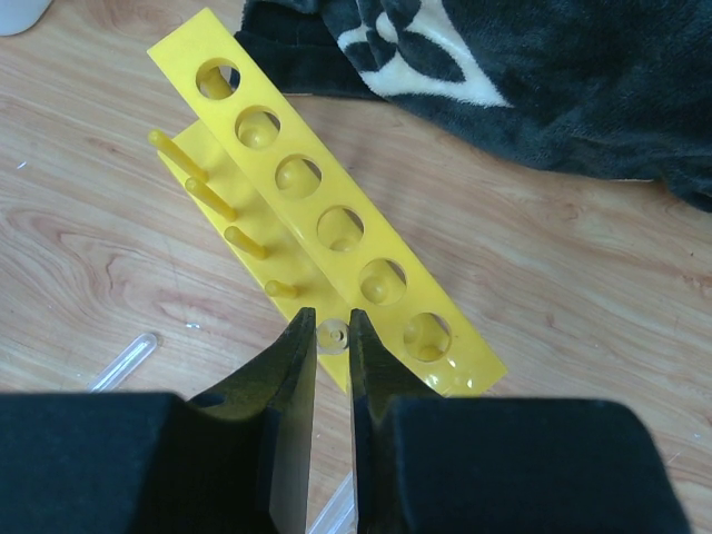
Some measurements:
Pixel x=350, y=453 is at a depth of 27.7 centimeters.
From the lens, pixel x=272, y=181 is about 20.4 centimeters away.
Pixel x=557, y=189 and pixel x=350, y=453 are 22.6 centimeters apart.
